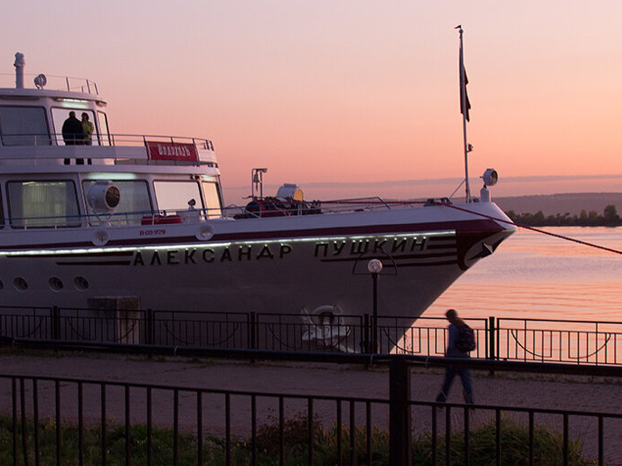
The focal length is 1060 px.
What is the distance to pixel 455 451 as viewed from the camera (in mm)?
9789

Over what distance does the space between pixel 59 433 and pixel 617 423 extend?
10009 millimetres

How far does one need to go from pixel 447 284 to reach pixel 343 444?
40.9ft

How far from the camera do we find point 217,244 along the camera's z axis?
22.3 meters

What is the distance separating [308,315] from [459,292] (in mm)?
38036

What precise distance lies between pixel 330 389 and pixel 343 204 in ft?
22.7

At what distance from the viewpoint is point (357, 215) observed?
2203cm

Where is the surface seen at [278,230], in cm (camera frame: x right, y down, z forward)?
(-66, -5, 2196)

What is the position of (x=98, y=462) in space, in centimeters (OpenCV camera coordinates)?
(-209, 226, 1038)

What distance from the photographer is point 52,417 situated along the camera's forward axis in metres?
13.2

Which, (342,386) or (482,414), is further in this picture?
(342,386)

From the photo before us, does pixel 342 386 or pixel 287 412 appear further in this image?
pixel 342 386

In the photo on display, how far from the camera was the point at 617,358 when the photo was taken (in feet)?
89.5

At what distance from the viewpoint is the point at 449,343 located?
14712 mm

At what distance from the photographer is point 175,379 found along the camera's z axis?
1814 centimetres

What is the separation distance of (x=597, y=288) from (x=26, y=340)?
60.4m

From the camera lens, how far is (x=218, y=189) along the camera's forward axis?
1079 inches

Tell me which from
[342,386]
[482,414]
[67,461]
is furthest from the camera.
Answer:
[342,386]

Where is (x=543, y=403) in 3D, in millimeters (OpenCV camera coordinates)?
(3267, 2393, 14971)

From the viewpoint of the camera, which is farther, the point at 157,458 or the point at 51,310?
the point at 51,310

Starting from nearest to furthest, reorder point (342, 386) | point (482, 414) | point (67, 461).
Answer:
1. point (67, 461)
2. point (482, 414)
3. point (342, 386)

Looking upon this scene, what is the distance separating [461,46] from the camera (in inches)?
927

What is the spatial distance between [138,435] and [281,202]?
40.6ft
